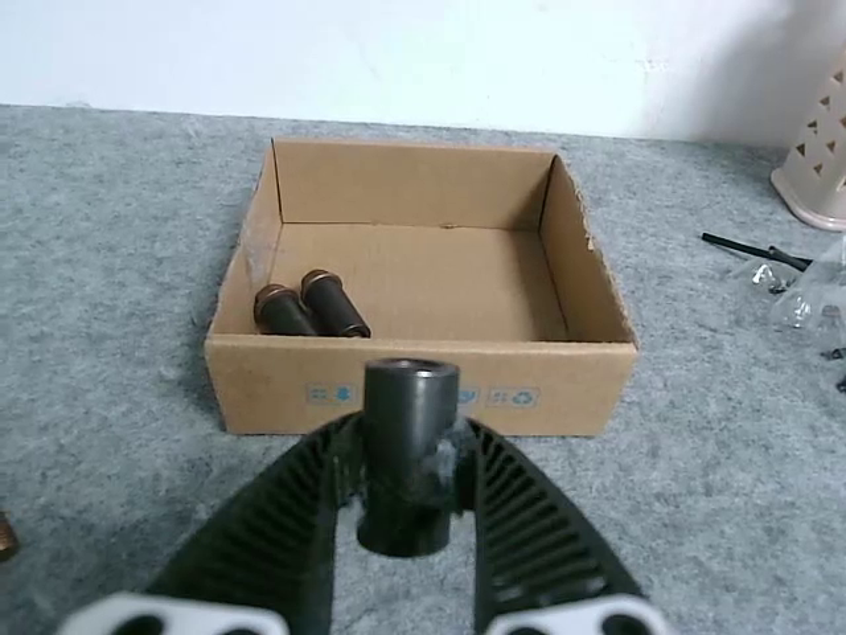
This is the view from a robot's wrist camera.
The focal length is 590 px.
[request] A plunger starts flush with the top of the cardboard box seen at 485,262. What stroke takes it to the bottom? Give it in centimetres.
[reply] 5
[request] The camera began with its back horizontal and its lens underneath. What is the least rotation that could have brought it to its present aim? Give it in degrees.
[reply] 47
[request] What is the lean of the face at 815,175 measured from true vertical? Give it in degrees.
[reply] 5
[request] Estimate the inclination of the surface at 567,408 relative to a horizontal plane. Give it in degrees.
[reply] 90
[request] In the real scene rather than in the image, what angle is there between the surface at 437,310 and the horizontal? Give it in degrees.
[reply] 0
